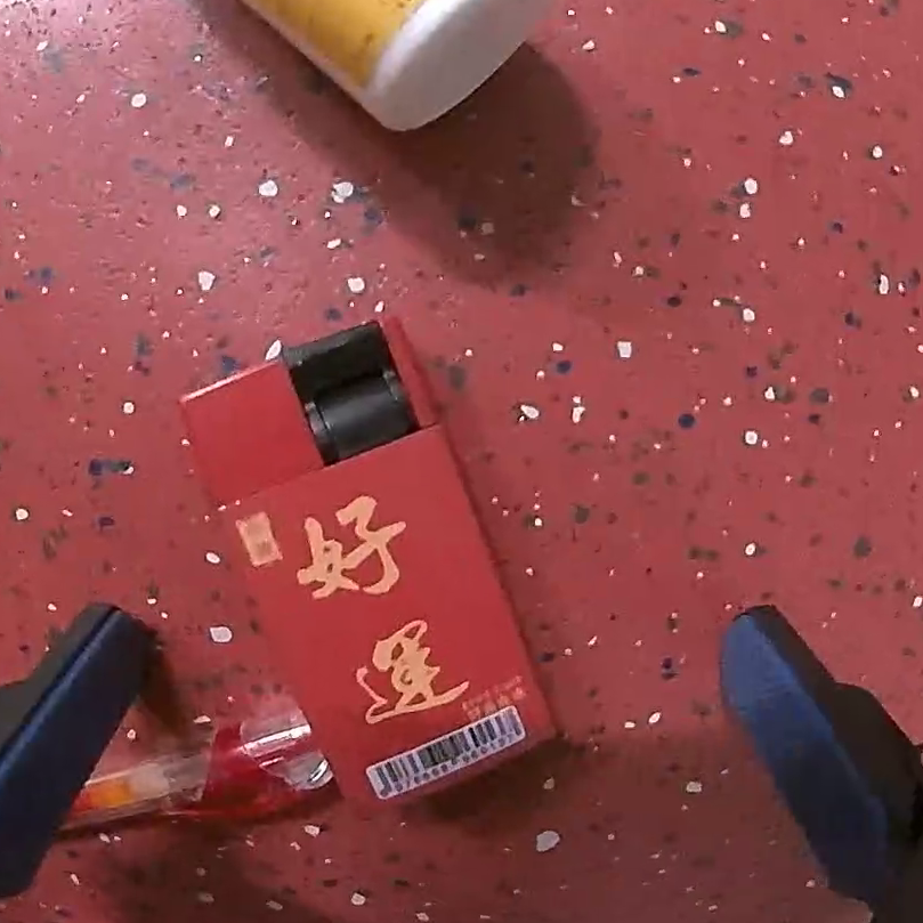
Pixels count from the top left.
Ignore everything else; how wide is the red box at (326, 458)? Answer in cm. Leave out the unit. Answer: 3.5
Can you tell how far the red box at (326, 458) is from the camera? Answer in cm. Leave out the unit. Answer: 10.4
